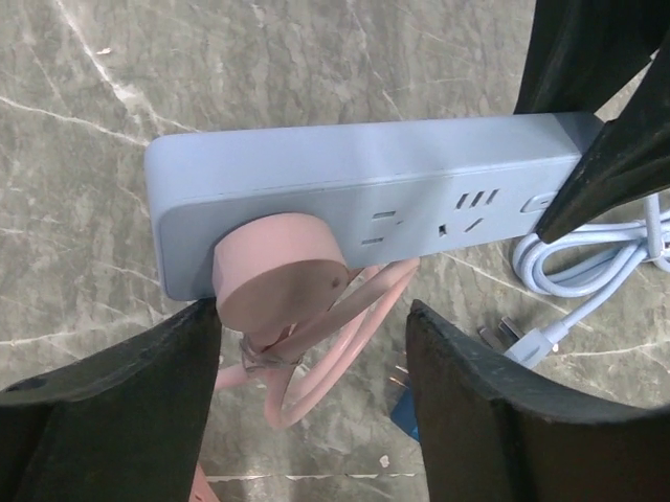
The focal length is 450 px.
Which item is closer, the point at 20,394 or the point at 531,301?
the point at 20,394

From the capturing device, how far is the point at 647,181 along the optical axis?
16.6 cm

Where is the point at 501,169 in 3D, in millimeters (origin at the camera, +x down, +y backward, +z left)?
(-25, -140, -52)

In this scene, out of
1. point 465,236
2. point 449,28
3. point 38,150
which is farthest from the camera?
point 449,28

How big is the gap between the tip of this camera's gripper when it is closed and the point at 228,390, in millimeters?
151

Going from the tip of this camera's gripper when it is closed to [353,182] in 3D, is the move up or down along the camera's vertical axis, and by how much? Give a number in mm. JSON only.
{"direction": "up", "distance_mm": 37}

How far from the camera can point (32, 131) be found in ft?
0.889

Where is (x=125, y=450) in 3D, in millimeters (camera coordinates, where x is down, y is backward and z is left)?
(35, -78, 37)

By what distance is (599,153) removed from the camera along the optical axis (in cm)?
14.8

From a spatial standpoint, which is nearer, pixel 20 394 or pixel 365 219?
pixel 20 394

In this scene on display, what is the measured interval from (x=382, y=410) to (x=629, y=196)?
18.9 cm

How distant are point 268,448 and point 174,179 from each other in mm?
214

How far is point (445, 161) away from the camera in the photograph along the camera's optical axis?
0.133 meters

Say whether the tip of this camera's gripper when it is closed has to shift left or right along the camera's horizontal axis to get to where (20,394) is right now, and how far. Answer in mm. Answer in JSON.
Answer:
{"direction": "left", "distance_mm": 41}

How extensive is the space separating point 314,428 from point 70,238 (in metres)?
0.187

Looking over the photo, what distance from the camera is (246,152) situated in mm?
117

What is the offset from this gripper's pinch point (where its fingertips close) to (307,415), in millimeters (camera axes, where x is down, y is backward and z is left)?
(84, -130, 10)

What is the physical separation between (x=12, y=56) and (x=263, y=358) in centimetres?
26.5

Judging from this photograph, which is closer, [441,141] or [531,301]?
[441,141]

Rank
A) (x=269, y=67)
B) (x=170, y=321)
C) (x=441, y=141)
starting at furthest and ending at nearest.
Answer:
(x=269, y=67) > (x=441, y=141) > (x=170, y=321)

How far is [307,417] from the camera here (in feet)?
0.914

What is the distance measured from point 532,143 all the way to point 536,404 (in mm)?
109

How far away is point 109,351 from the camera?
9.5 centimetres

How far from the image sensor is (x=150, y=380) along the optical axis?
8.9 centimetres

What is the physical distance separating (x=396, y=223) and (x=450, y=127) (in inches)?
1.42

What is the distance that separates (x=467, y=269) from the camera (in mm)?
311

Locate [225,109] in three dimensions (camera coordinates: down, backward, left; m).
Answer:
(-0.093, -0.294, 0.071)
